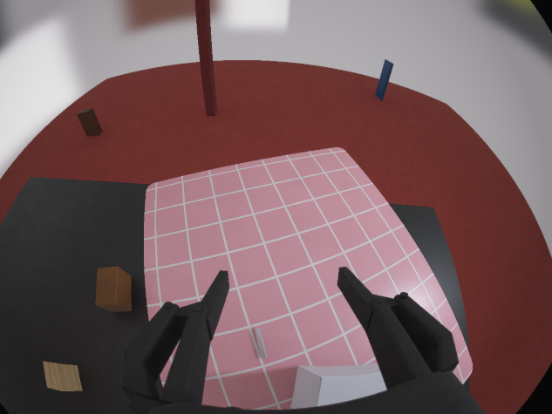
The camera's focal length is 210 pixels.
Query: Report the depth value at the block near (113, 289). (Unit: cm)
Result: Maybe 17.9 cm.
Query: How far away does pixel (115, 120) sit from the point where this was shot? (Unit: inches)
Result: Maybe 72.8 in.
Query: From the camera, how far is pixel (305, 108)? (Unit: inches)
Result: Roughly 82.7 in from the viewpoint.
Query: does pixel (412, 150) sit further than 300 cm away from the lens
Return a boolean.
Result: false
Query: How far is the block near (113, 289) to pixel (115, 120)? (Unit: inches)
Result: The distance is about 106.3 in.
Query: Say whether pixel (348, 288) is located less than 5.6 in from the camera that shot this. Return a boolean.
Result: true
